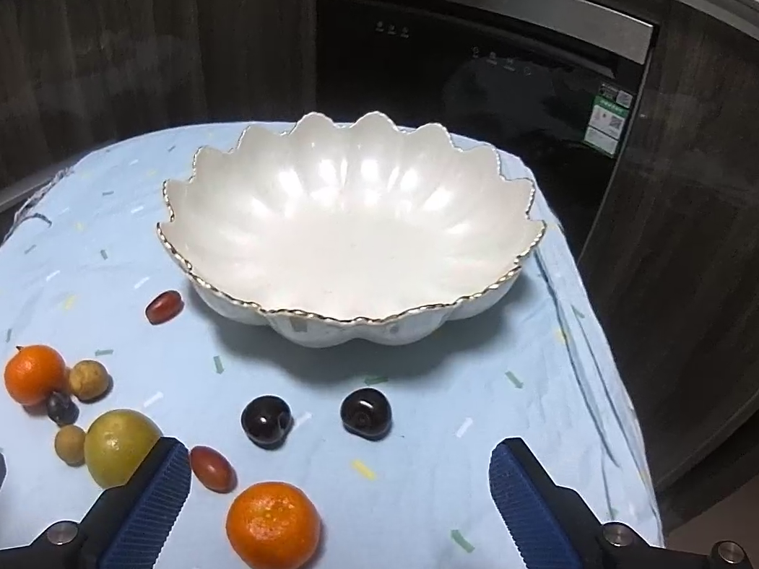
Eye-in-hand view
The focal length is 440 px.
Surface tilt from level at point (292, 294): 2 deg
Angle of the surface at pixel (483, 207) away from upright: 39 deg
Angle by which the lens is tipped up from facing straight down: 49 deg
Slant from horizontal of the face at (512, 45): 89 deg
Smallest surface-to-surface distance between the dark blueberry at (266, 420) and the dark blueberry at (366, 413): 3.0 cm
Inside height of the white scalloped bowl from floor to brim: 6.1 cm
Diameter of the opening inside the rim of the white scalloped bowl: 26.7 cm
